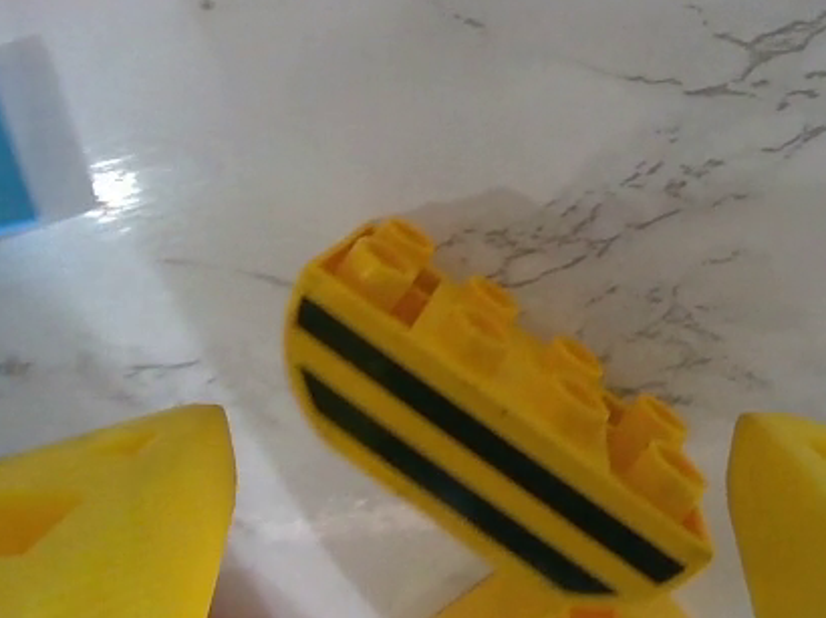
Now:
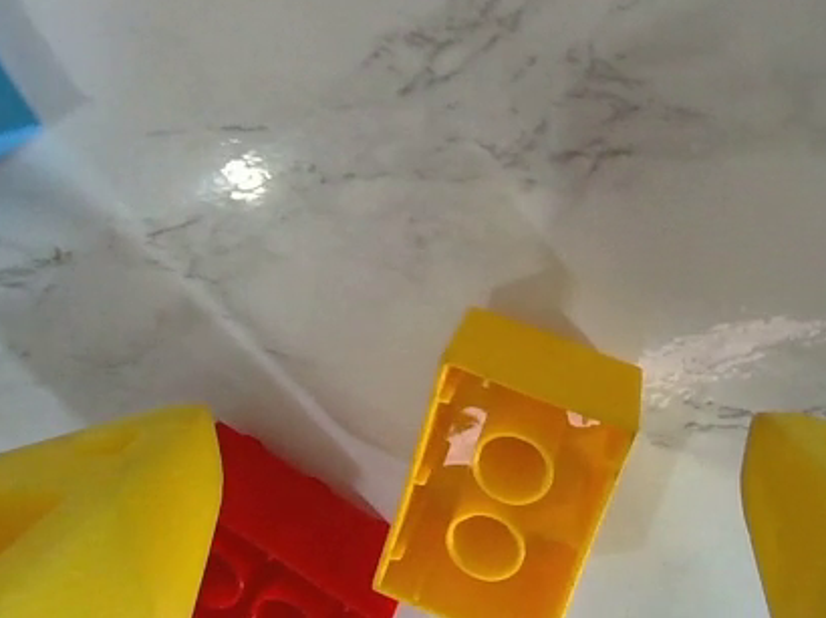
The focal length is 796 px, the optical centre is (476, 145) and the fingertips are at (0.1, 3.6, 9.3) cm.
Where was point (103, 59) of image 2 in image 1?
[137, 168]
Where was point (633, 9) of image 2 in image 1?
[727, 265]
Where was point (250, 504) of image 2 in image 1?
out of view
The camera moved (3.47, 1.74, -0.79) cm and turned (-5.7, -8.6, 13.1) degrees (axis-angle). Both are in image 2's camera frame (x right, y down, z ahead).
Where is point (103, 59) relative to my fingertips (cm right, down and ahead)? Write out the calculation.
In image 1: (137, 168)
Lens distortion: small
Corrected for the turn = (137, 168) rotated by (5.7, 8.6, -13.1) degrees = (275, 149)
Shift in x = 275 - 103 = 172 px
Pixels from centre = 275 - 476 = -201 px
Depth = (focal length * move right - pixels from centre * move ahead) / shift = (796 * 3.47 - (-201) * (-0.79)) / 172 = (2762.12 - 158.79) / 172 = 2603.33 / 172 = 15.1 cm
Right of the camera = (x - centre x) * depth / focal length = (103 - 476) * 15.1 / 796 = -7.1 cm
Down from the camera = (y - centre y) * depth / focal length = (59 - 145) * 15.1 / 796 = -1.6 cm
Offset = (right, down, depth) - fingertips = (-7.1, -1.6, 15.1) - (0.1, 3.6, 9.3) = (-7.2, -5.2, 5.8) cm
Would closing now pinch that exact spot? no
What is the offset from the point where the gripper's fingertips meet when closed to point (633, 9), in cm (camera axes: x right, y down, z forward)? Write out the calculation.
In image 1: (727, 265)
Lens distortion: small
Corrected for the turn = (727, 265) rotated by (5.7, 8.6, -13.1) degrees = (876, 113)
Shift in x = 876 - 633 = 243 px
Pixels from centre = 876 - 476 = 400 px
Depth = (focal length * move right - pixels from centre * move ahead) / shift = (796 * 3.47 - 400 * (-0.79)) / 243 = (2762.12 - (-316)) / 243 = 3078.12 / 243 = 12.7 cm
Right of the camera = (x - centre x) * depth / focal length = (633 - 476) * 12.7 / 796 = 2.5 cm
Down from the camera = (y - centre y) * depth / focal length = (9 - 145) * 12.7 / 796 = -2.2 cm
Offset = (right, down, depth) - fingertips = (2.5, -2.2, 12.7) - (0.1, 3.6, 9.3) = (2.4, -5.8, 3.4) cm
Would closing now pinch that exact spot? no
